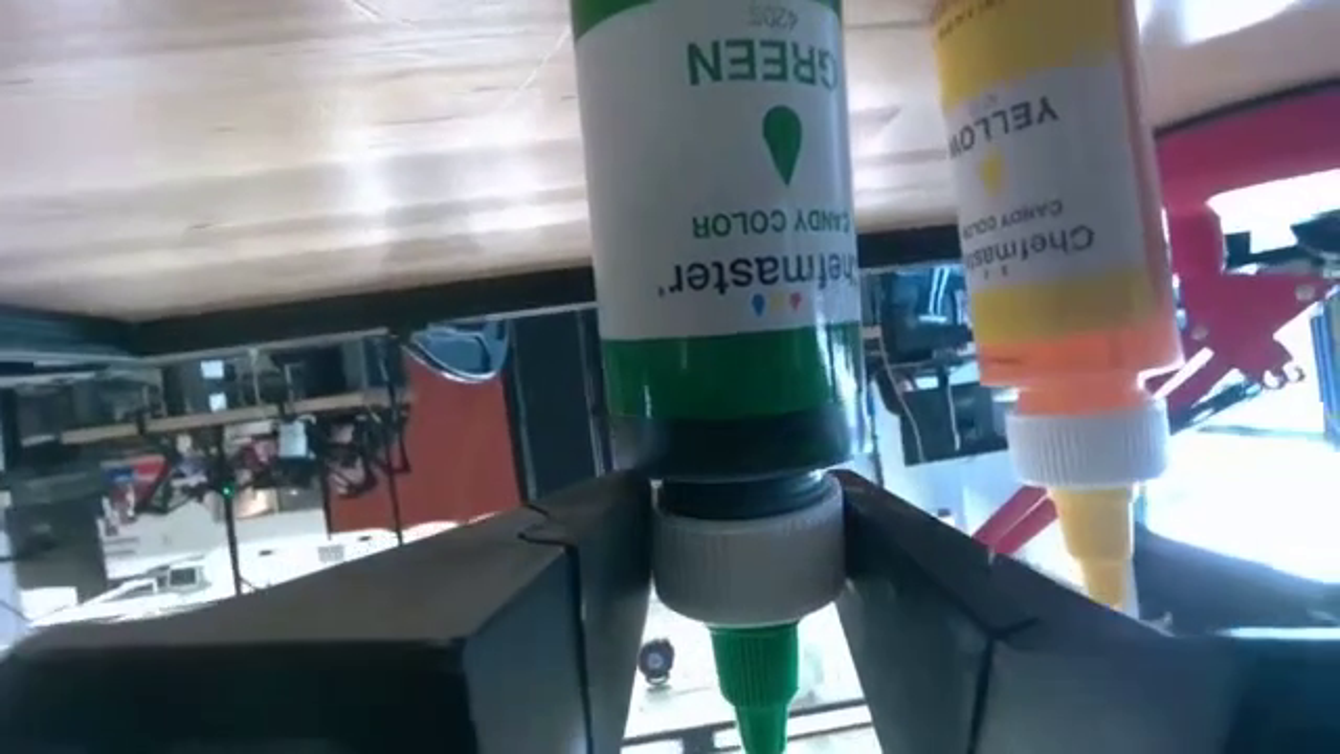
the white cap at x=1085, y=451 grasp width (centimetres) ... 1.3
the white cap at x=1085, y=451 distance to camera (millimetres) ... 121
